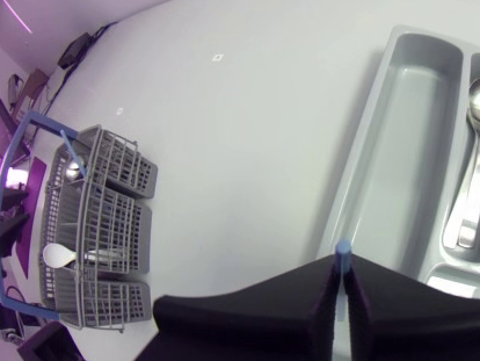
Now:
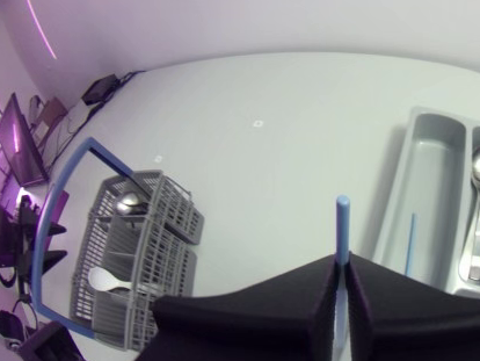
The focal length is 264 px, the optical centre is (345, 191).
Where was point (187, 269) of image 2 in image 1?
[140, 228]
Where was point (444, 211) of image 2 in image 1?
[431, 156]
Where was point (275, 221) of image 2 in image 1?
[226, 168]
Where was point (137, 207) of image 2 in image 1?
[82, 170]
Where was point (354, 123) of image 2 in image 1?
[325, 48]
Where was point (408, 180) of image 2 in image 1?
[387, 115]
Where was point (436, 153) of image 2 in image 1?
[424, 83]
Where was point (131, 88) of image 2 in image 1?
[102, 43]
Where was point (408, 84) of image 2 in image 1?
[395, 4]
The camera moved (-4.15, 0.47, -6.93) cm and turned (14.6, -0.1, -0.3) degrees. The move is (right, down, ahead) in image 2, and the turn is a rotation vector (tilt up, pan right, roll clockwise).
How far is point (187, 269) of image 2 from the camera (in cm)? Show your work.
In image 1: (140, 228)
Lens distortion: too large to triangulate
Depth ≈ 30.0 cm
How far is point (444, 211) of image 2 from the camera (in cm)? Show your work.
In image 1: (431, 156)
Lens distortion: too large to triangulate
Depth ≈ 33.7 cm
